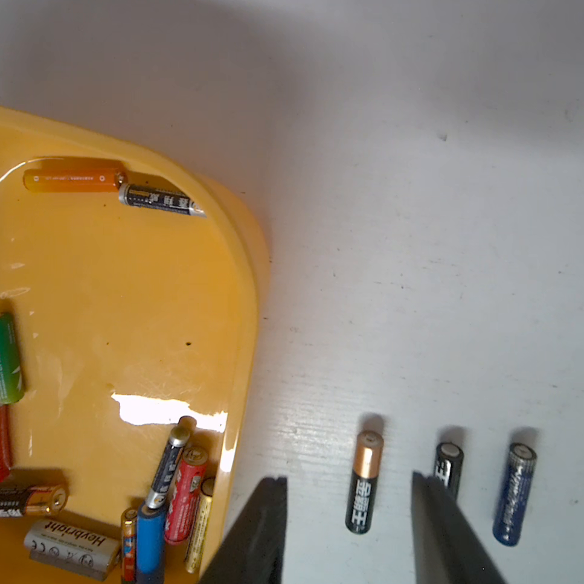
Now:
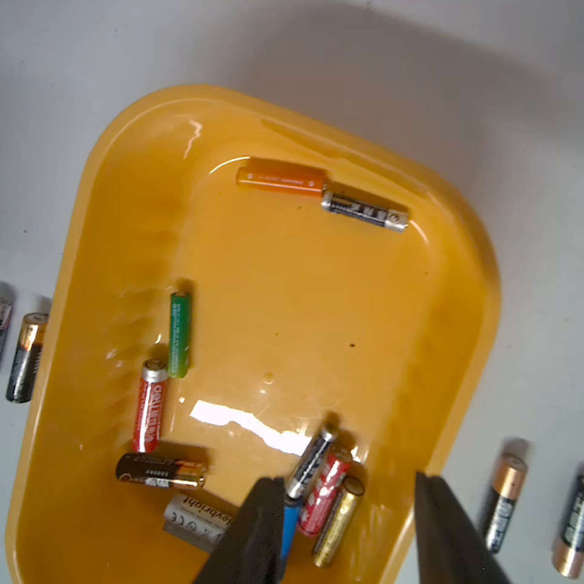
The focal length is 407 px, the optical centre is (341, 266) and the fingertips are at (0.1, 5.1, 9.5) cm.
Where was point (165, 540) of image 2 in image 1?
[34, 568]
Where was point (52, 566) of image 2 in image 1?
out of view
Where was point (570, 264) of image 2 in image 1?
[398, 228]
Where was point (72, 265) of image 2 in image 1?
out of view
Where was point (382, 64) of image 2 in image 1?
[162, 37]
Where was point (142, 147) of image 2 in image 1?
out of view
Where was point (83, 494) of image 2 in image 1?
out of view
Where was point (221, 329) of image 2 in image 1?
[50, 345]
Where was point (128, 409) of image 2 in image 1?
out of view
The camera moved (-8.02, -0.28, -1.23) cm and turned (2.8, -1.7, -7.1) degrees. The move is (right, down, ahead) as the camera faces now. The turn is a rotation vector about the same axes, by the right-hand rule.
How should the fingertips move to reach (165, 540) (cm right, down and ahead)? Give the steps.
Match in image 1: (34, 568)
Lens distortion: small
With the camera's turn undone = (34, 568) rotated by (-2.8, 1.7, 7.1) degrees = (6, 552)
Parallax in x = 6 - 165 = -159 px
Pixels from centre = 6 - 341 = -335 px
Depth = (focal length * move right - pixels from centre * move ahead) / parallax = (407 * (-8.02) - (-335) * (-1.23)) / (-159) = (-3264.14 - 412.05) / (-159) = -3676.19 / (-159) = 23.1 cm
Right of the camera ≈ -10.1 cm
Down from the camera ≈ 14.5 cm
Offset = (right, down, depth) - fingertips = (-10.1, 14.5, 23.1) - (0.1, 5.1, 9.5) = (-10.2, 9.4, 13.6) cm
Between the fingers? no
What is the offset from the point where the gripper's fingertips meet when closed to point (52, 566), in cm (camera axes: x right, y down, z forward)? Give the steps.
Match in image 1: out of view, so can't triangulate
Depth by eye ≈ 18.9 cm
Right of the camera ≈ -13.5 cm
Down from the camera ≈ 13.0 cm
Offset = (right, down, depth) - fingertips = (-13.5, 13.0, 18.9) - (0.1, 5.1, 9.5) = (-13.6, 7.9, 9.4) cm
Between the fingers? no
